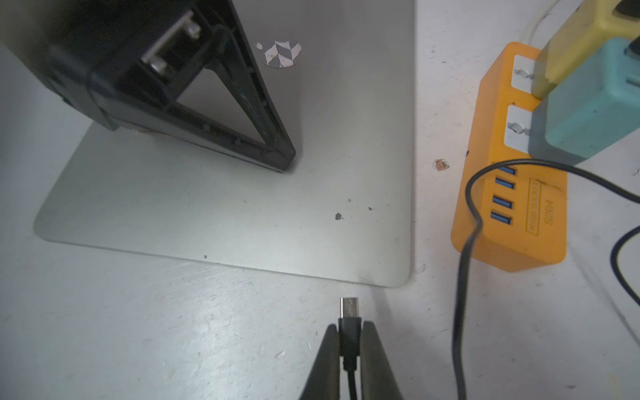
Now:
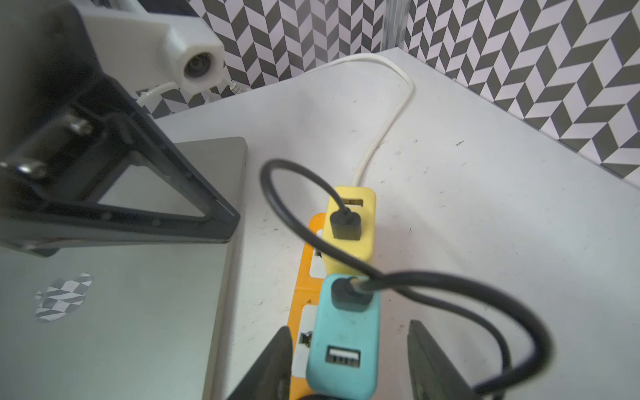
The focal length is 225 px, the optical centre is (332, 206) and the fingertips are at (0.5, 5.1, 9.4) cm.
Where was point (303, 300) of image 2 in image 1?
[508, 101]
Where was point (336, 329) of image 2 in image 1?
[631, 69]
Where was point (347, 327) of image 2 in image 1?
[637, 68]
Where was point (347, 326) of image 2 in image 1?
[637, 68]
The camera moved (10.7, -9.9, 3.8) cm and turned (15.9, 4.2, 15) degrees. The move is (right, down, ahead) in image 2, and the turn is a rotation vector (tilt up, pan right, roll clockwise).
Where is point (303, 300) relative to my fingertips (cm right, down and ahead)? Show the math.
Match in image 1: (508, 101)
Lens distortion: small
Without the rotation = (508, 101) rotated by (-15.9, -4.2, -15) degrees = (447, 139)
Shift in y = 139 - 300 = -161 px
Pixels from centre = 139 - 206 = -67 px
Depth = (focal length · move down - pixels from centre · move ahead) / shift = (225 · (-9.9) - (-67) · 3.8) / (-161) = (-2227.5 - (-254.6)) / (-161) = -1972.9 / (-161) = 12.3 cm
Right of the camera ≈ -1.6 cm
Down from the camera ≈ 4.8 cm
From the fingertips = (right, down, depth) - fingertips = (-1.6, 4.8, 12.3) - (0.5, 5.1, 9.4) = (-2.1, -0.3, 2.9) cm
Between the fingers? no
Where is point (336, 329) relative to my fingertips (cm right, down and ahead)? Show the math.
Match in image 1: (631, 69)
Lens distortion: small
Without the rotation = (631, 69) rotated by (-15.9, -4.2, -15) degrees = (525, 97)
Shift in y = 97 - 329 = -232 px
Pixels from centre = 97 - 206 = -109 px
Depth = (focal length · move down - pixels from centre · move ahead) / shift = (225 · (-9.9) - (-109) · 3.8) / (-232) = (-2227.5 - (-414.2)) / (-232) = -1813.3 / (-232) = 7.8 cm
Right of the camera ≈ 0.1 cm
Down from the camera ≈ 4.0 cm
From the fingertips = (right, down, depth) - fingertips = (0.1, 4.0, 7.8) - (0.5, 5.1, 9.4) = (-0.4, -1.1, -1.6) cm
Between the fingers? maybe
